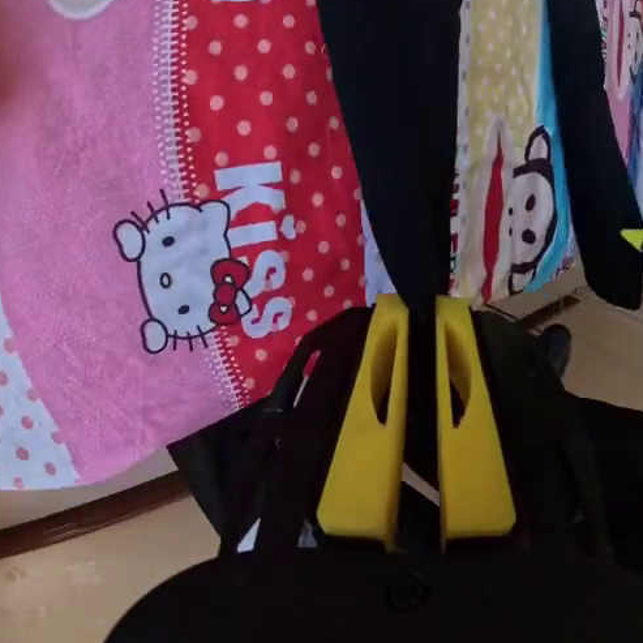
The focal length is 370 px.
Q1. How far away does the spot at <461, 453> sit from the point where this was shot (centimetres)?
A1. 7.0 cm

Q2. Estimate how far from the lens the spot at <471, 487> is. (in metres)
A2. 0.064 m

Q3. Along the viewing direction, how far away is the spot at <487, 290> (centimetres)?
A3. 34.2 cm

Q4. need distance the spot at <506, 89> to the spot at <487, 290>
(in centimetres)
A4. 20.0 cm

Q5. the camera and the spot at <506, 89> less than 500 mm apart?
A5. yes

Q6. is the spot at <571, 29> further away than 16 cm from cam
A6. yes

